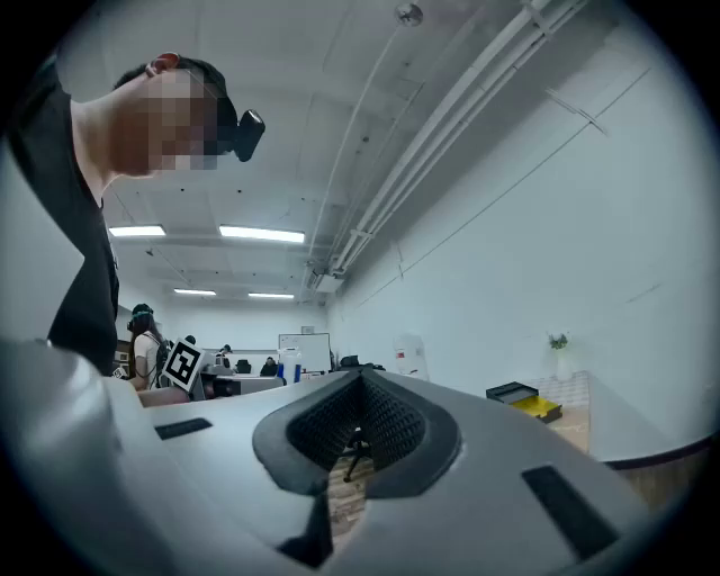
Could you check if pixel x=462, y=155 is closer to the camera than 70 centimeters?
no

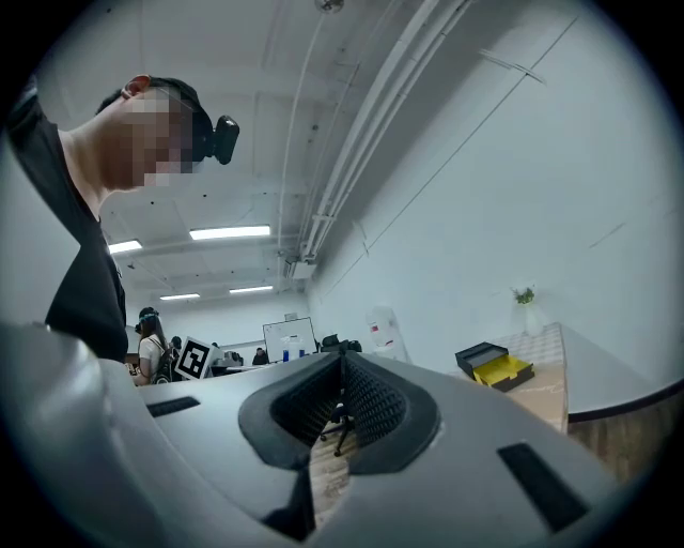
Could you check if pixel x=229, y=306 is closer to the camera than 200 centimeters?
no

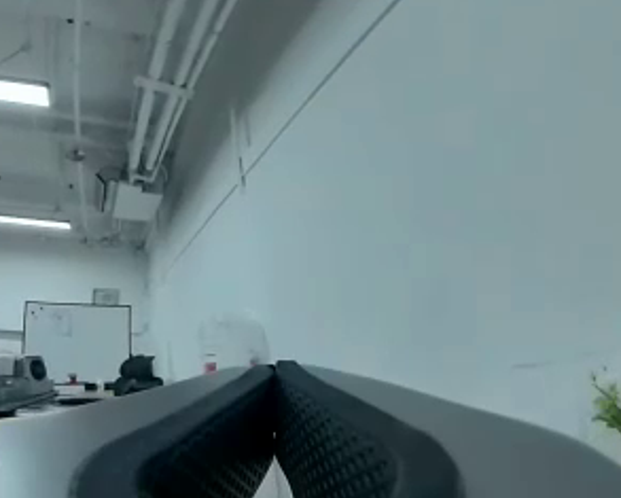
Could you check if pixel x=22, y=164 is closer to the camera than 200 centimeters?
no

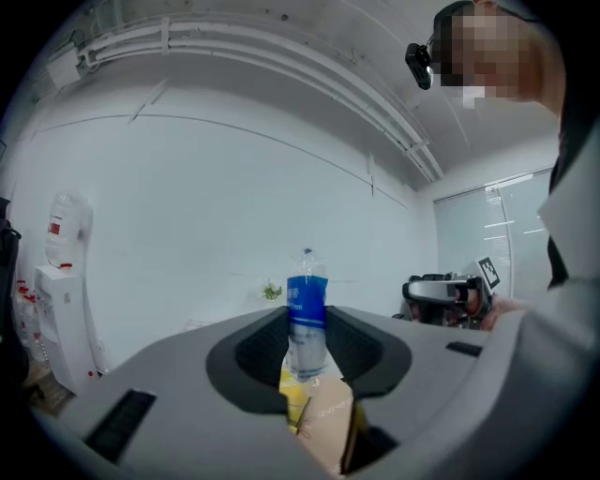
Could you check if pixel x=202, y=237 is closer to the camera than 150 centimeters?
yes

